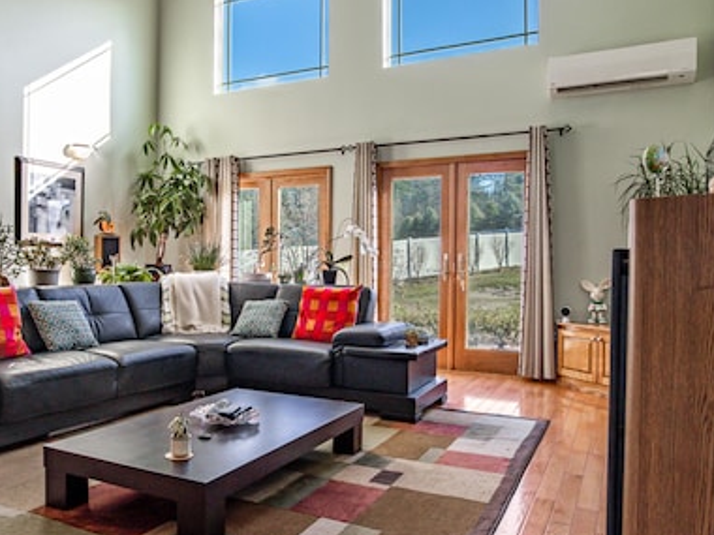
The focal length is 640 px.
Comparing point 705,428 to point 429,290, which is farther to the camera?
point 429,290

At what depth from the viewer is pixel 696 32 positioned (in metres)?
5.81

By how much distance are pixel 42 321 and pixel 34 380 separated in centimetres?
78

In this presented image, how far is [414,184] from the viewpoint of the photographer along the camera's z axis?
6.82 metres

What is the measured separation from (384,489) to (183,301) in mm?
2860

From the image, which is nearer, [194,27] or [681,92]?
[681,92]

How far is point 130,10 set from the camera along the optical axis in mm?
7567

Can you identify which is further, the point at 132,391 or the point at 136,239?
the point at 136,239

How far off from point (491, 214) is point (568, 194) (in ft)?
2.31

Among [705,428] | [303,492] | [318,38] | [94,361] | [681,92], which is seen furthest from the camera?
[318,38]

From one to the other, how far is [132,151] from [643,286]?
739 cm

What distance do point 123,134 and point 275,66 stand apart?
199 cm

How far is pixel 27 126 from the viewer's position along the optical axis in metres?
6.11

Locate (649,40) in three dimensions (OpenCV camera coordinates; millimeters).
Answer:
(2461, -1948, 5935)

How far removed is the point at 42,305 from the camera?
13.4 feet

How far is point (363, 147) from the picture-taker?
22.3ft

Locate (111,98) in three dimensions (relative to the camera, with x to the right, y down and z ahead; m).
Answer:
(-2.89, -1.99, 7.25)

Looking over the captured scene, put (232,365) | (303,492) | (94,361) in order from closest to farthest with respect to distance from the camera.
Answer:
(303,492) → (94,361) → (232,365)

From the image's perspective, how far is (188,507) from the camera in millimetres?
2217

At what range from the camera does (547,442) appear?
3983 millimetres

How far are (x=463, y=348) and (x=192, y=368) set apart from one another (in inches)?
117

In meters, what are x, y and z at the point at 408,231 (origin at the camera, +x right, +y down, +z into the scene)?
(0.51, -0.37, 6.84)

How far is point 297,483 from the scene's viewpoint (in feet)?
9.75
